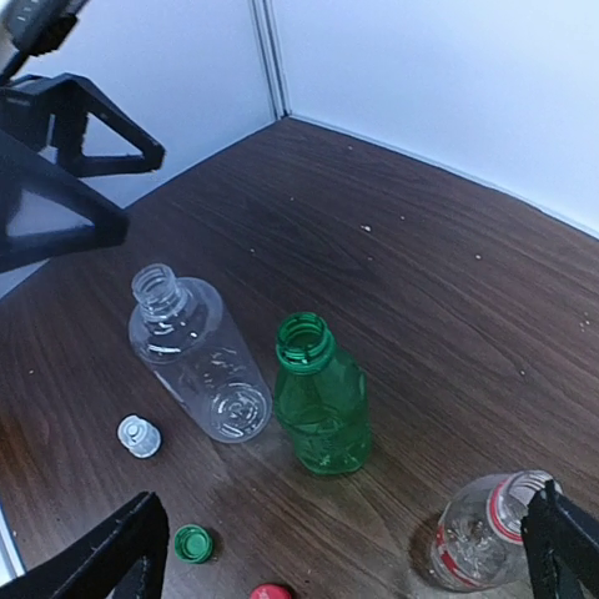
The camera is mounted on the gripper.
Input: Would the white cap @ (139, 436) mostly fit inside a crop of the image's right half?
Output: no
Input: Which side of the image centre is crowded by the green cap @ (191, 539), right or left?
Output: left
Input: When the wrist drifts left in the image from above the green cap @ (191, 539), is it going away from or toward the green bottle @ (318, 398)?
Output: away from
